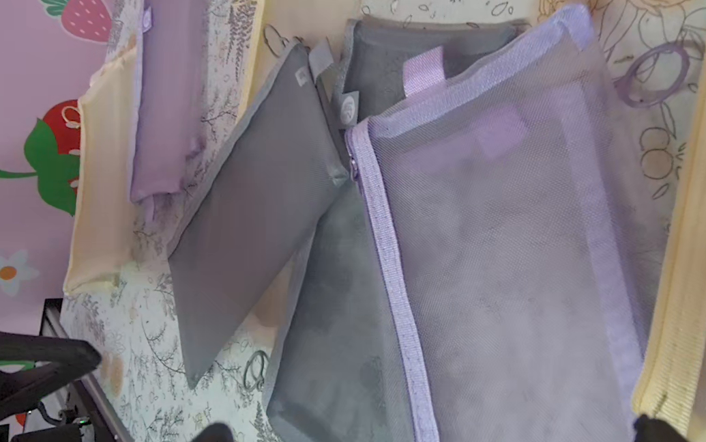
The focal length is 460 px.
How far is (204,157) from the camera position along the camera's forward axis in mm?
432

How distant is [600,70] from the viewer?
0.517 feet

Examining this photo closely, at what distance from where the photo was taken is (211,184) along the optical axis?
0.380 meters

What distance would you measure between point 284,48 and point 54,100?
568 mm

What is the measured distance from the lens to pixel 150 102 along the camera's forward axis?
485 mm

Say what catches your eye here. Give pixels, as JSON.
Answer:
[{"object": "lilac mesh zip pencil pouch", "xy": [501, 287]}]

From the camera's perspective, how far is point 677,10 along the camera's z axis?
0.472 ft

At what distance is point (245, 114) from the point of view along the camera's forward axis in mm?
351

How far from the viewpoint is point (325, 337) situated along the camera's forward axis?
28.2 centimetres

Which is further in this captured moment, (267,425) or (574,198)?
(267,425)

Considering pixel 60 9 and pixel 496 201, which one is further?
pixel 60 9

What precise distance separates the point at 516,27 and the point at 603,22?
4.0 centimetres

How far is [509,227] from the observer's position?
191 millimetres

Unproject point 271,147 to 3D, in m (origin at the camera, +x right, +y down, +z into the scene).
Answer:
(-0.051, -0.046, 0.318)

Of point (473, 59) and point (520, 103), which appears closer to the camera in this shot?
point (520, 103)

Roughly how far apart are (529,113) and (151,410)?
429mm

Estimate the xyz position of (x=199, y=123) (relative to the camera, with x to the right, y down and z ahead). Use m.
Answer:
(-0.133, -0.083, 0.439)

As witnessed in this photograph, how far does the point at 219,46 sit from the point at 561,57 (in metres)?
0.339
